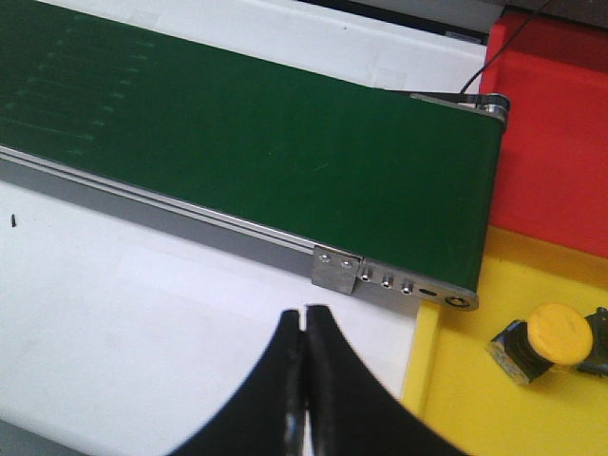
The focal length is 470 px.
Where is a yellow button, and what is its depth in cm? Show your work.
Location: (560, 336)
Endpoints: (544, 358), (575, 311)
Size in pixels = sqrt((575 - 544)^2 + (358 - 311)^2) = 56 px
Real size: about 3.7 cm
Distance = focal length * real size / size in pixels = 470 * 3.7 / 56 = 31.1 cm
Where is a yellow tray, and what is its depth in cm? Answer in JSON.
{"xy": [457, 389], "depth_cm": 34.4}
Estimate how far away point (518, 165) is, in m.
0.437
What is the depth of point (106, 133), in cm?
36.2
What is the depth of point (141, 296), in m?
0.375
